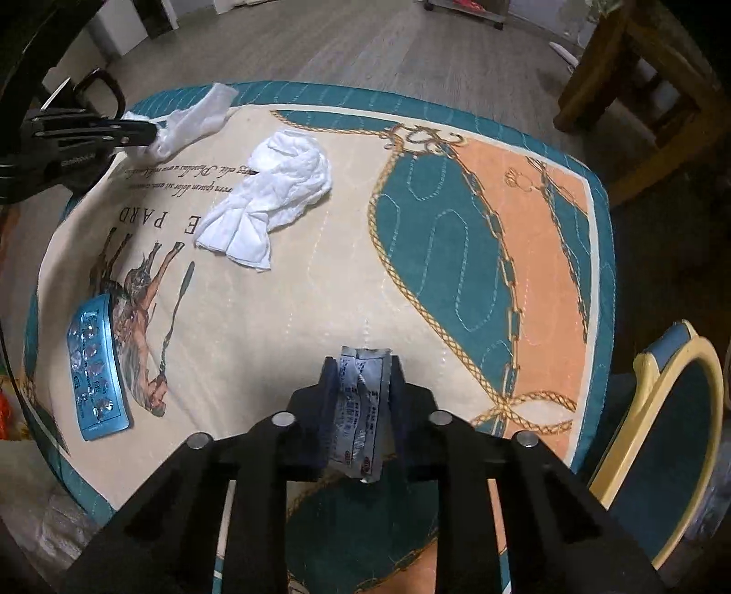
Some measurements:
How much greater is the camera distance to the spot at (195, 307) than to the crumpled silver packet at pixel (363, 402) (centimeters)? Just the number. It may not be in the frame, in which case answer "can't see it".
2.1
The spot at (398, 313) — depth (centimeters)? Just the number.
13.3
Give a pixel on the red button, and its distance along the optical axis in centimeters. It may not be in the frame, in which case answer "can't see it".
can't see it
